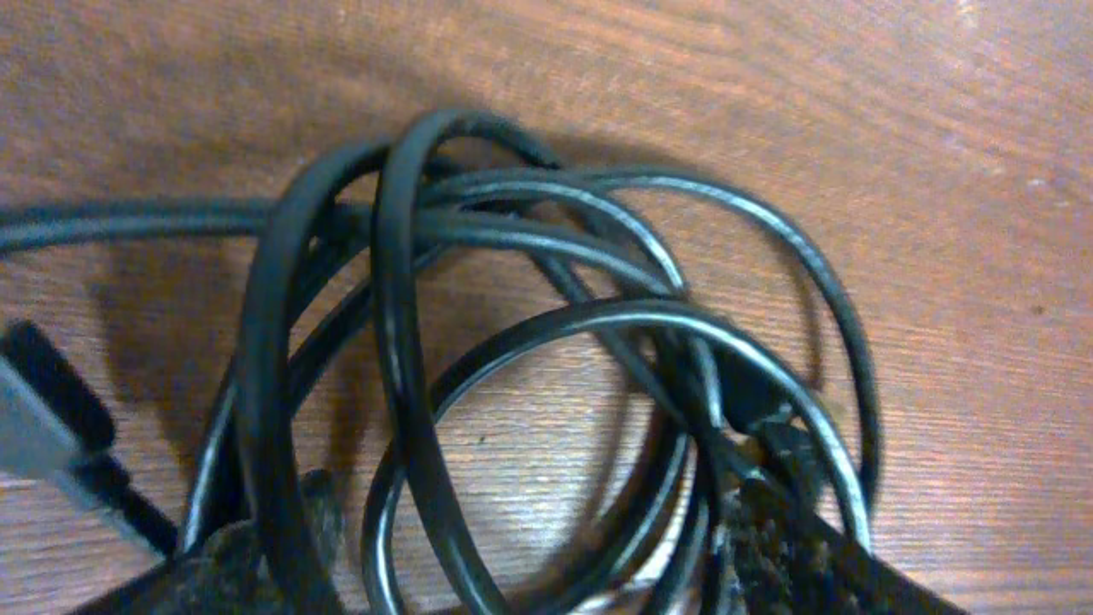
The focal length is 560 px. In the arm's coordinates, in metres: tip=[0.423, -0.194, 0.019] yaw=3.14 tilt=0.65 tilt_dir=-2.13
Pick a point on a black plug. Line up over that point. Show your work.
Black plug: at (55, 417)
Going straight down, the gripper lands at: (494, 472)
Offset right in the picture ≈ -0.071 m
Offset up in the picture ≈ 0.017 m
Picture right, in the arm's axes = (cos(yaw), sin(yaw)) = (cos(3.14), sin(3.14)) = (-1.000, 0.002)
Picture up, in the arm's axes = (-sin(yaw), cos(yaw)) = (-0.002, -1.000)
Move = offset right * picture right + offset up * picture up = -0.071 * (-1.000, 0.002) + 0.017 * (-0.002, -1.000) = (0.071, -0.017) m
Goal = tip + move = (0.423, -0.194) + (0.071, -0.017) = (0.494, -0.211) m
Length of the move = sqrt(0.071^2 + (-0.017)^2) = 0.073 m
Lined up before moving (within 0.02 m)? 0.073 >= 0.02, so no
